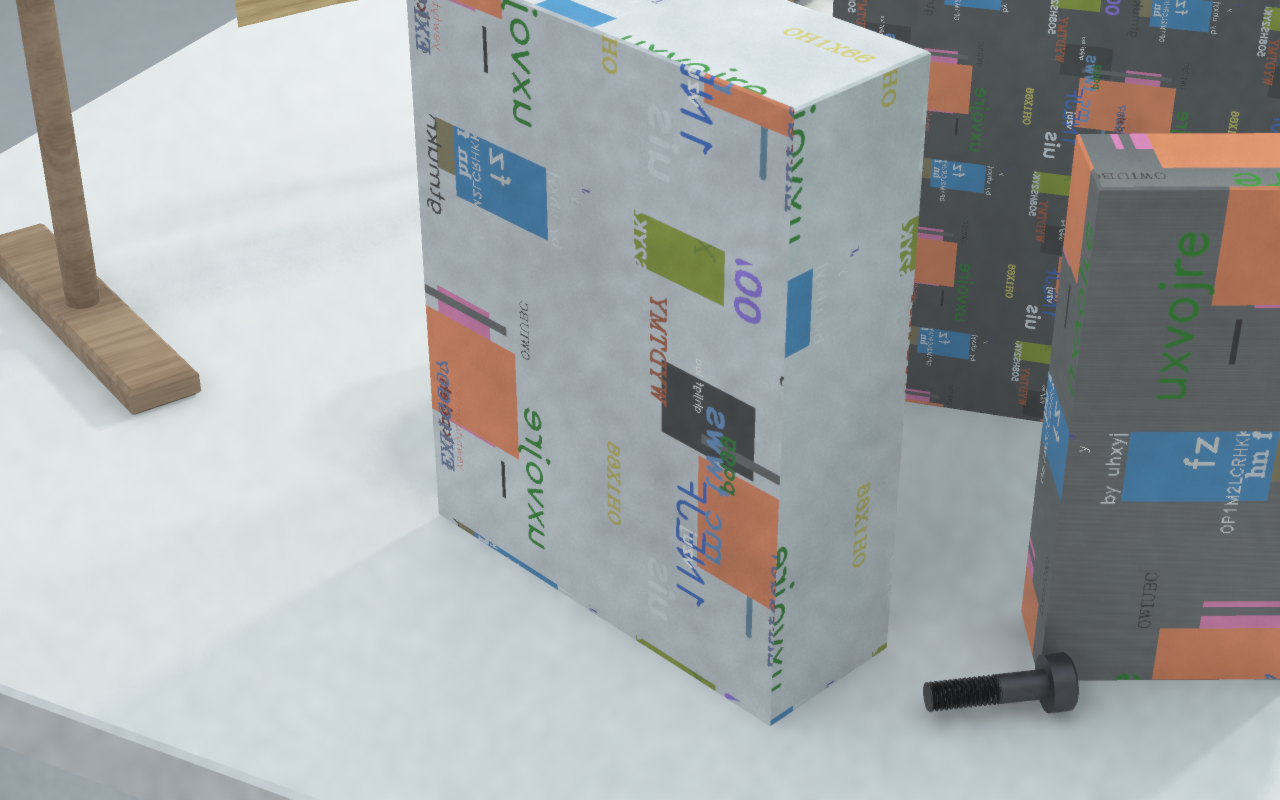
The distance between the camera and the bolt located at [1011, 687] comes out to 68.6 centimeters.
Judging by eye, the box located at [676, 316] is 64.5 centimeters from the camera.
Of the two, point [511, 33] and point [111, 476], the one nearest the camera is point [511, 33].
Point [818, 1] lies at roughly 122.2 centimeters from the camera.
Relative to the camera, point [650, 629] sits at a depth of 71.8 centimeters.
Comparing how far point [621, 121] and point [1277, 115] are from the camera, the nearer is point [621, 121].
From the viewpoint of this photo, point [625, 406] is 68.1 centimeters away.
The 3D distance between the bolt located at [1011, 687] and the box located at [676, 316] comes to 16.4 centimeters.
